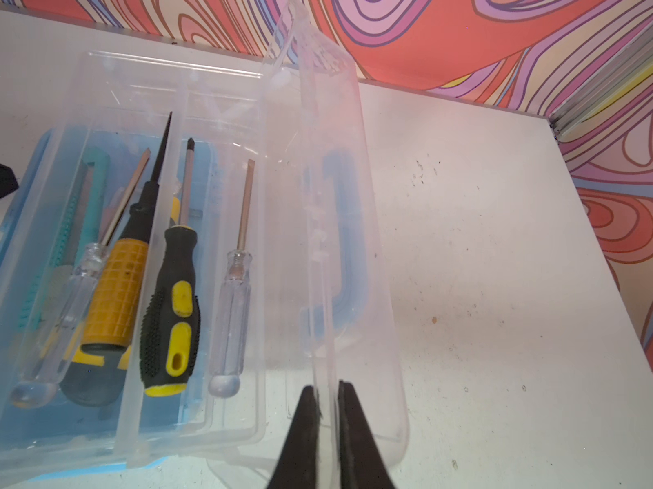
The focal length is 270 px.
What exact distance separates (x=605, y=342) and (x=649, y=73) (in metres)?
0.431

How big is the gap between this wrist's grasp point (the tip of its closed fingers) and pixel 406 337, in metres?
0.255

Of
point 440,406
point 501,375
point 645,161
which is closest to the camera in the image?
point 440,406

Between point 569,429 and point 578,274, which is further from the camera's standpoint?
point 578,274

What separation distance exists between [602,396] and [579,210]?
27.9cm

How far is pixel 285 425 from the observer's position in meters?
0.259

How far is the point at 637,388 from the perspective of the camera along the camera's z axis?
36.4 centimetres

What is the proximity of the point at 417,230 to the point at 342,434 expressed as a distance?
1.133 ft

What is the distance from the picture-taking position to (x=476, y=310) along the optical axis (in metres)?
0.358

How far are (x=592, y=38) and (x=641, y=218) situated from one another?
0.291m

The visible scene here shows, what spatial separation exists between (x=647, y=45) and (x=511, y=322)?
0.494 metres

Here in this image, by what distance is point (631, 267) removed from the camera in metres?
0.463

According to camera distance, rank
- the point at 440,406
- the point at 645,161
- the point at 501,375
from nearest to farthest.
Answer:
the point at 440,406
the point at 501,375
the point at 645,161

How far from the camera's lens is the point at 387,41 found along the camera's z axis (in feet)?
1.525

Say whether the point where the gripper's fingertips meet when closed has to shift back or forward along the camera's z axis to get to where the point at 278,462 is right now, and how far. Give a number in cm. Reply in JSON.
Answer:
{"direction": "back", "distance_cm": 3.2}

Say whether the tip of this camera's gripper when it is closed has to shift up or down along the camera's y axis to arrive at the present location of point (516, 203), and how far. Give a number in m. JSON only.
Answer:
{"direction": "up", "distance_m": 0.112}

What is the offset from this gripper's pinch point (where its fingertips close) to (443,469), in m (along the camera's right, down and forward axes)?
(0.122, 0.165, 0.186)

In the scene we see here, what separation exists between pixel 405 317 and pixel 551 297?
230mm

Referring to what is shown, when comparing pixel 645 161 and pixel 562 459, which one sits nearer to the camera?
pixel 562 459

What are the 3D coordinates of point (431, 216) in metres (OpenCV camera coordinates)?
(0.153, -0.038, 0.402)

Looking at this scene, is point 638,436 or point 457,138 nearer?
point 638,436

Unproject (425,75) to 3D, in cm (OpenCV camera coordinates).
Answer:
(18.5, -29.8, 51.4)

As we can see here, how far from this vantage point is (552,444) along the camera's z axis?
1.028 feet

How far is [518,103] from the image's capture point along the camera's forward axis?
565 millimetres

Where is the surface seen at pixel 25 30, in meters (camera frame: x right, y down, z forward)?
(-0.434, -0.290, 0.388)

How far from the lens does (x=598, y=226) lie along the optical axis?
1.697ft

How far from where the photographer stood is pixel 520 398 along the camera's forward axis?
32.6 cm
